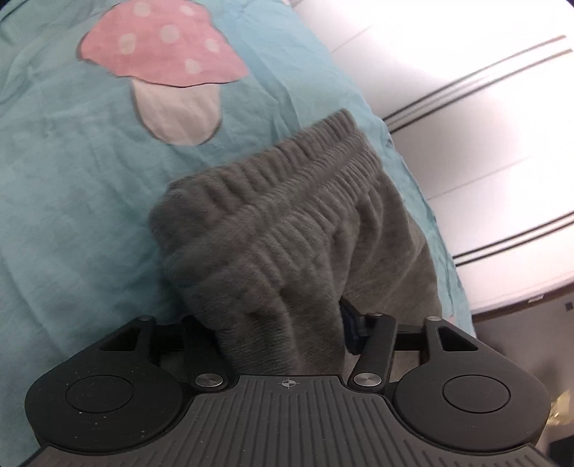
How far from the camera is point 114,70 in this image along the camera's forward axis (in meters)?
0.112

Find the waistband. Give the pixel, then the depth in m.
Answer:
(278, 185), 0.109 m

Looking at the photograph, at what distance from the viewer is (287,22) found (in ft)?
1.014

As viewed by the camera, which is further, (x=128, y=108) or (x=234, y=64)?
(x=234, y=64)

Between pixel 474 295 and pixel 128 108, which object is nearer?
pixel 128 108

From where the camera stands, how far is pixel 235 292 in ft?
0.274

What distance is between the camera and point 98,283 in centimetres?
9.0

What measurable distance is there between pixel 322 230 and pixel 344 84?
1.122ft

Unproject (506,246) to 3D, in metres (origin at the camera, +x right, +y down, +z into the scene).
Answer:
(1.156, 0.051, 1.089)

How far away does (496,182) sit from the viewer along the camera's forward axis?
0.959 metres

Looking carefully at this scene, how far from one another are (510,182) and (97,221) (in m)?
1.402

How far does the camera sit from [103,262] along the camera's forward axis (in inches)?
3.74

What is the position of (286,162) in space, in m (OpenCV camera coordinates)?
(-0.002, -0.033, 0.115)

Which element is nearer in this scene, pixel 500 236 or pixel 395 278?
pixel 395 278

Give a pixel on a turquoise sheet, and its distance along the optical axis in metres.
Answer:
(72, 180), 0.090 metres

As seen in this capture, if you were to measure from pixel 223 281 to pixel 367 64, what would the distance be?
117.1 centimetres

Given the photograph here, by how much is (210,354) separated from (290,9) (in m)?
0.523

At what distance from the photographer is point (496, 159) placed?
90.0 centimetres

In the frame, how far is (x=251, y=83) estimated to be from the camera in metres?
0.201
